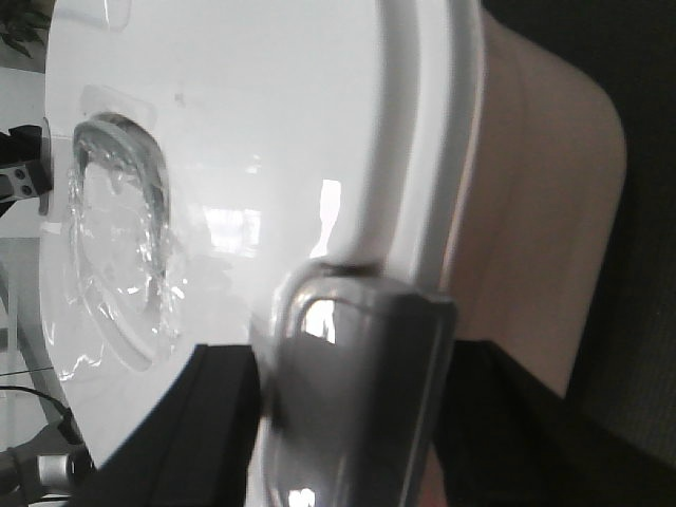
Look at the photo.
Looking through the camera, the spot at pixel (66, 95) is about 279 millimeters away.
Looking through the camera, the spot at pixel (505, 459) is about 78 millimeters away.
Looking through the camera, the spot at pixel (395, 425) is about 90 millimeters away.
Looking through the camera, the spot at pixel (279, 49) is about 116 millimeters away.
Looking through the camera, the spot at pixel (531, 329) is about 147 millimeters away.
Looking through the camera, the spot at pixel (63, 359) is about 275 millimeters away.
